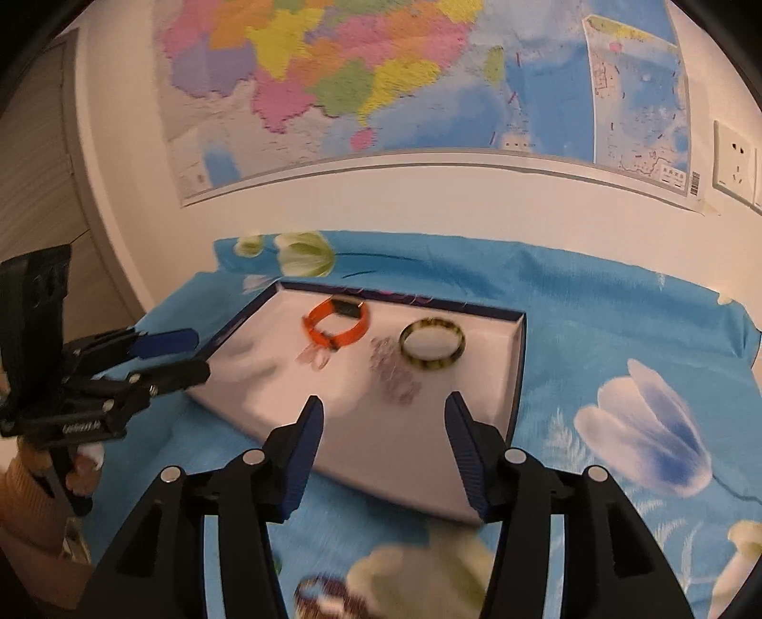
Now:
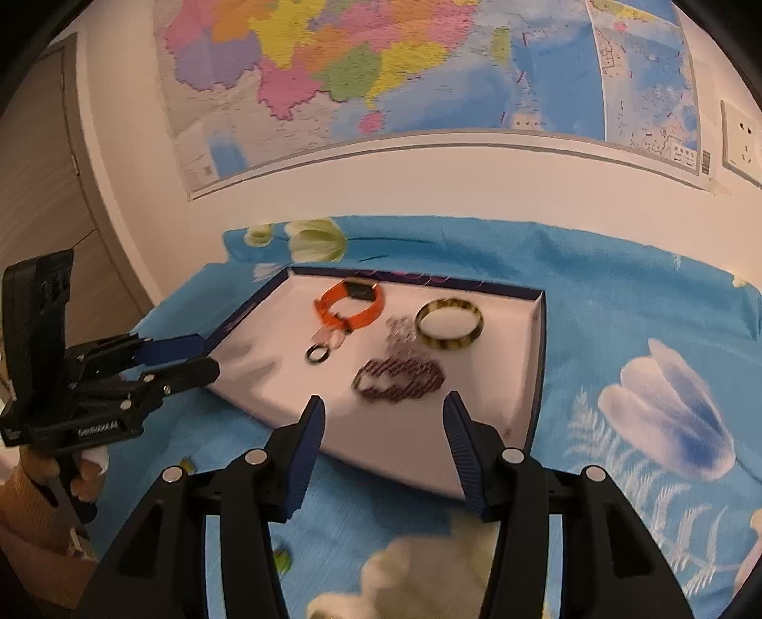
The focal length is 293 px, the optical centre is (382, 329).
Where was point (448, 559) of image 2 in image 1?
[426, 567]
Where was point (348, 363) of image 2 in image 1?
[334, 380]
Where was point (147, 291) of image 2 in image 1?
[138, 297]
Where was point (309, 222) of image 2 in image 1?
[299, 235]
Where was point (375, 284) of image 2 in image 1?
[361, 303]
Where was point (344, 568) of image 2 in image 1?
[329, 575]
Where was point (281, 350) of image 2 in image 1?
[269, 366]
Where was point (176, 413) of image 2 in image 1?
[168, 423]
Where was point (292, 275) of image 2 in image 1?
[280, 289]
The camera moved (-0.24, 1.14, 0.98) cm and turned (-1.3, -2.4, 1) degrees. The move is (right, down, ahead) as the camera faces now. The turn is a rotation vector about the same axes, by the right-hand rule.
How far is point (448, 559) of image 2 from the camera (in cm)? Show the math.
In image 1: (426, 567)
Lens distortion: too large to triangulate
Depth by eye ≈ 12.0 cm
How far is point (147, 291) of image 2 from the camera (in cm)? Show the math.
In image 1: (138, 297)
Lens distortion: too large to triangulate
Depth by eye ≈ 102.6 cm
